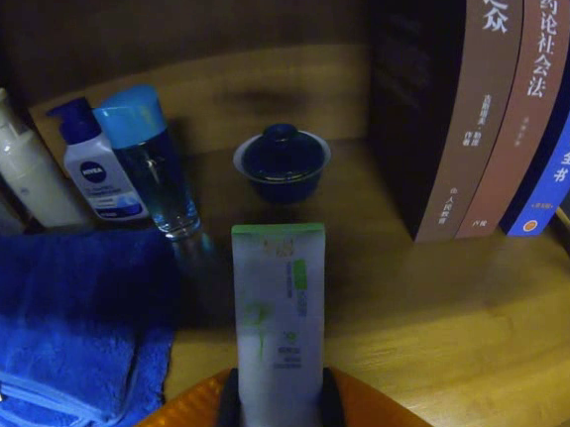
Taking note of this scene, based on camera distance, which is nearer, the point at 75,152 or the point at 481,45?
the point at 481,45

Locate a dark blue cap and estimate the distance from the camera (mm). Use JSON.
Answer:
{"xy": [75, 122], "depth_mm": 197}

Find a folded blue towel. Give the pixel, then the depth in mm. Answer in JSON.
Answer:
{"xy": [57, 325], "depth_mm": 133}

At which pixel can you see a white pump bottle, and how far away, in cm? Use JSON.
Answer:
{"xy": [22, 163], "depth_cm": 19.1}

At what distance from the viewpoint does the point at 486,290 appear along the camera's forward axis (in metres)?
0.193

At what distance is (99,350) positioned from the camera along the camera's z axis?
4.95 inches

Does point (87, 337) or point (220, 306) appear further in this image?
point (220, 306)

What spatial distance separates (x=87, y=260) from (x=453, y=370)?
0.234 m

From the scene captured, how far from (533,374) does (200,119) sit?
0.385 metres

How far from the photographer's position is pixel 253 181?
0.242 metres

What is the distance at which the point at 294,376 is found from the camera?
109mm

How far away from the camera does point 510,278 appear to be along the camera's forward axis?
0.643 ft

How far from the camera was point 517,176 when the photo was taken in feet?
0.583

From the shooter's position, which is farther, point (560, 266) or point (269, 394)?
point (560, 266)

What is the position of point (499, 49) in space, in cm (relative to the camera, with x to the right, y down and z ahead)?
(10.4, -9.6, 11.2)

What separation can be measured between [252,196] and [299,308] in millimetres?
185

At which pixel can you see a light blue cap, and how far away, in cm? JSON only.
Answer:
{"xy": [132, 116], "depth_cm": 16.9}

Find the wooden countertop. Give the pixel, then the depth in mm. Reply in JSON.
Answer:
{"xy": [455, 325], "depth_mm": 178}

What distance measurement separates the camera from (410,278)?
0.209 m

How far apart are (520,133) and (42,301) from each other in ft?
0.995

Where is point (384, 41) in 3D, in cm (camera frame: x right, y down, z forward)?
(8.0, -16.4, 22.2)

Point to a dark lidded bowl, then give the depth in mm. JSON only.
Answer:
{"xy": [282, 163], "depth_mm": 232}

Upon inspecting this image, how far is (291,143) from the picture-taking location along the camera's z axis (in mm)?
239
